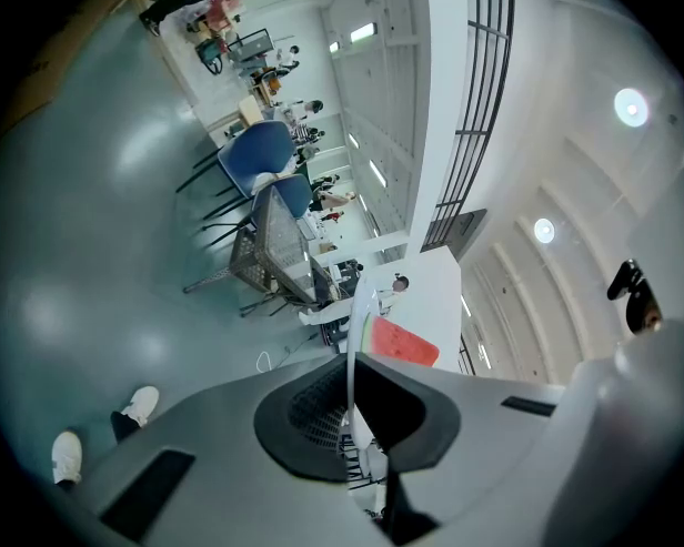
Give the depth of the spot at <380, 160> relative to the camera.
It's 4.352 m away.
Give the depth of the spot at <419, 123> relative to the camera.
It's 2.050 m away.
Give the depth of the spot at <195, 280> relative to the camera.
It's 1.013 m away.
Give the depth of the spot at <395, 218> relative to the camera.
It's 4.820 m away.
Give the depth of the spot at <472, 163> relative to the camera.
It's 2.403 m away.
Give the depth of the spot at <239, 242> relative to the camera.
It's 1.092 m away.
